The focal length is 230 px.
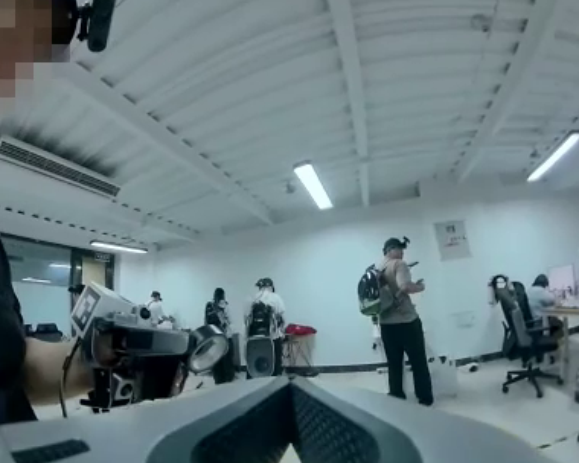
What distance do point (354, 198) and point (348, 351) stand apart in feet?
8.299

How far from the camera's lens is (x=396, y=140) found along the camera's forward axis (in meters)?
2.557

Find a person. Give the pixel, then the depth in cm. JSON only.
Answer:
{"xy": [401, 317], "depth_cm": 187.0}

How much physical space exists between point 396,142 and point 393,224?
1.389 m

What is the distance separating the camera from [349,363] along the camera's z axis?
3191 millimetres

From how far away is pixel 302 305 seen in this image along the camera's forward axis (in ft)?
12.146

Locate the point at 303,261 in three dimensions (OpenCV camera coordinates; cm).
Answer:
(25.0, 50.5, 391.0)

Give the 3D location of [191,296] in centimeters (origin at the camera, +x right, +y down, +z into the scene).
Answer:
(-209.3, 133.1, 451.2)

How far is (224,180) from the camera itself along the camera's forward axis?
298.2 cm

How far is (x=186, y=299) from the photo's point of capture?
452.9 cm

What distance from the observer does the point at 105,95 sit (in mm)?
1401

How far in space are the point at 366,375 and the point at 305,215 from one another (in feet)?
9.386

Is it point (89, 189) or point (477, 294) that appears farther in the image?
point (477, 294)

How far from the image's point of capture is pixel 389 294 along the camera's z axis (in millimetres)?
1951

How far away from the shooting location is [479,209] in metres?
3.008

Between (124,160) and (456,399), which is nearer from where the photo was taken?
(456,399)

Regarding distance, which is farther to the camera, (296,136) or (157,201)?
(157,201)

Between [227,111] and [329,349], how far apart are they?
3500 millimetres
